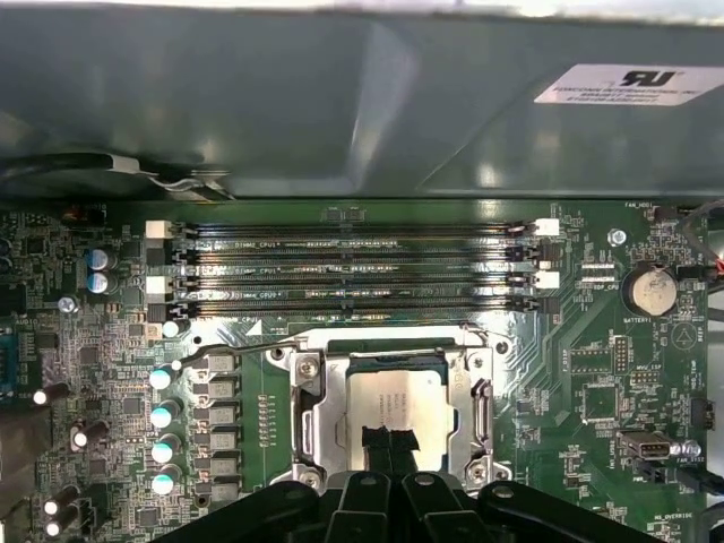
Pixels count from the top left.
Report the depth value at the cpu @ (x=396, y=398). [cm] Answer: Its depth is about 18.2 centimetres.
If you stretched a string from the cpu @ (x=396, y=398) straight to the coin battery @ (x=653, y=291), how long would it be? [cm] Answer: Best guess: 12.1 centimetres.
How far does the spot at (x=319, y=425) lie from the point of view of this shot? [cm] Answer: 17.9 centimetres from the camera.
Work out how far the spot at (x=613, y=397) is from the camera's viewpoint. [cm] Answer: It's 19.8 centimetres away.
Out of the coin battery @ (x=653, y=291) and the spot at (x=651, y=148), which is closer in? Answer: Pretty sure it's the spot at (x=651, y=148).
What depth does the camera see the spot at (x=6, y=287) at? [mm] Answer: Maybe 174 millimetres.
